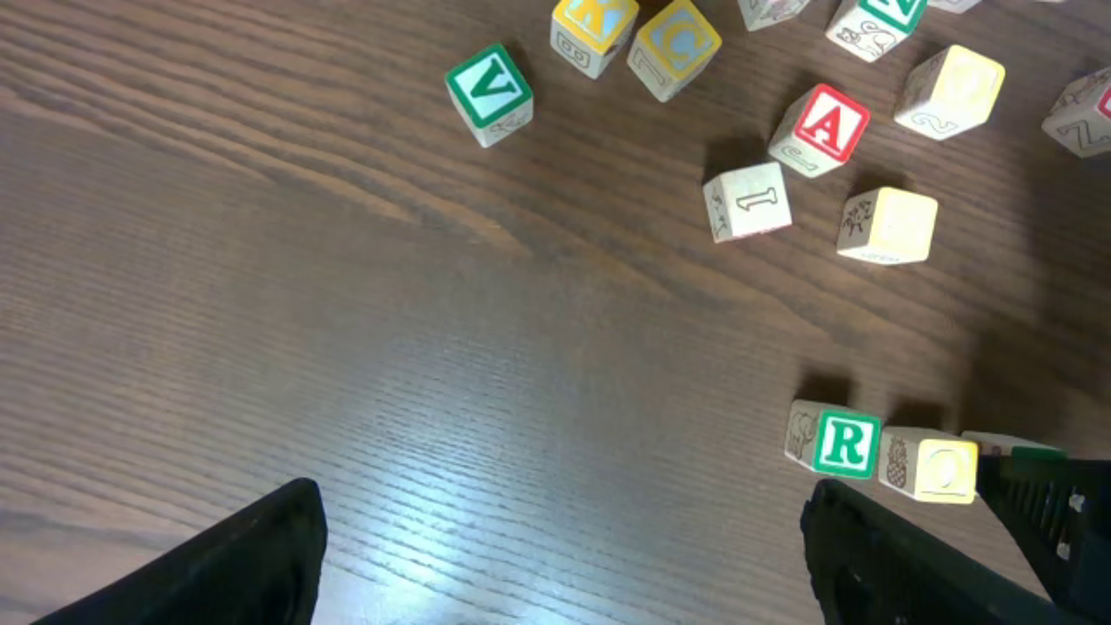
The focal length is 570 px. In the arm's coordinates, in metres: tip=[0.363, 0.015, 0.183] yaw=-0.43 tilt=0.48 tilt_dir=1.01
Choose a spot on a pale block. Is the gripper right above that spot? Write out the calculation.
Pale block: pixel (927, 459)
Where the gripper would land: (529, 387)
Error right in the image ≈ 0.188 m
Error up in the image ≈ -0.029 m
Image right, in the arm's axes = (cos(yaw), sin(yaw)) = (cos(-0.43), sin(-0.43)) = (0.909, -0.417)
Image up, in the arm's axes = (-sin(yaw), cos(yaw)) = (0.417, 0.909)
Move = error right · image right + error up · image up = 0.188 · (0.909, -0.417) + (-0.029) · (0.417, 0.909) = (0.159, -0.105) m
Target = tip + move = (0.363, 0.015) + (0.159, -0.105) = (0.522, -0.090) m
Distance to move = √(0.159² + (-0.105)²) = 0.191 m
Lined up (within 0.02 m)? 0.191 ≥ 0.02, so no
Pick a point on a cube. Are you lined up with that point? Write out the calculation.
Cube: pixel (587, 52)
Where the gripper would land: (529, 387)
Error right in the image ≈ 0.025 m
Error up in the image ≈ 0.160 m
Image right, in the arm's axes = (cos(yaw), sin(yaw)) = (cos(-0.43), sin(-0.43)) = (0.909, -0.417)
Image up, in the arm's axes = (-sin(yaw), cos(yaw)) = (0.417, 0.909)
Move = error right · image right + error up · image up = 0.025 · (0.909, -0.417) + 0.160 · (0.417, 0.909) = (0.089, 0.135) m
Target = tip + move = (0.363, 0.015) + (0.089, 0.135) = (0.452, 0.150) m
Distance to move = √(0.089² + 0.135²) = 0.162 m
Lined up (within 0.02 m)? 0.162 ≥ 0.02, so no
